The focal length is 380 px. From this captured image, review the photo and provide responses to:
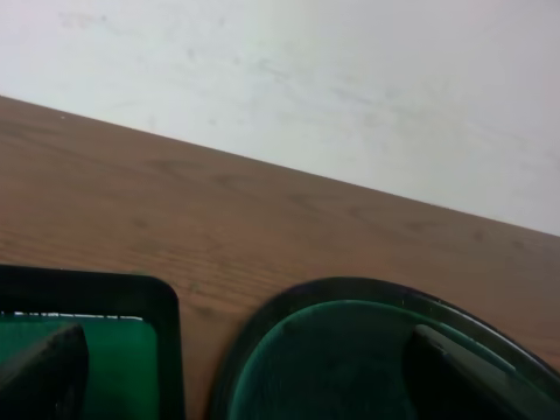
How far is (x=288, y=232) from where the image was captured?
0.465 metres

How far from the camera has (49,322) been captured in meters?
0.252

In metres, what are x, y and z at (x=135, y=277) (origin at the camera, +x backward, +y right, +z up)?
(-0.266, -0.105, -0.049)

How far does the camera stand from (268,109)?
57.7cm

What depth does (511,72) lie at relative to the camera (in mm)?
618

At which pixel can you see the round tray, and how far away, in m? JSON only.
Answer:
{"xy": [338, 349], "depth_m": 0.328}

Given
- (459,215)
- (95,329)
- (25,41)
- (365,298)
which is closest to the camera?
(95,329)

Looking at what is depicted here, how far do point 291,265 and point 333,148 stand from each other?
282mm

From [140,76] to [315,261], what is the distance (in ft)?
1.160

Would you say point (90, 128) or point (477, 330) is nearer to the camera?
point (477, 330)

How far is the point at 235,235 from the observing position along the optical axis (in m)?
0.425

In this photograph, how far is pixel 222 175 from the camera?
531 mm

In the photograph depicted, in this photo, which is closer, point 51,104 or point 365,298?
point 365,298

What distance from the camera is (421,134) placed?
2.120ft

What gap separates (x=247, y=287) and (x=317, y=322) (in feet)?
0.235

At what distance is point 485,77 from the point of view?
2.017ft

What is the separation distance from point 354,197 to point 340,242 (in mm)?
152

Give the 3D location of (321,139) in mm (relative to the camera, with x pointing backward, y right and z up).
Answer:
(-619, 65, 114)
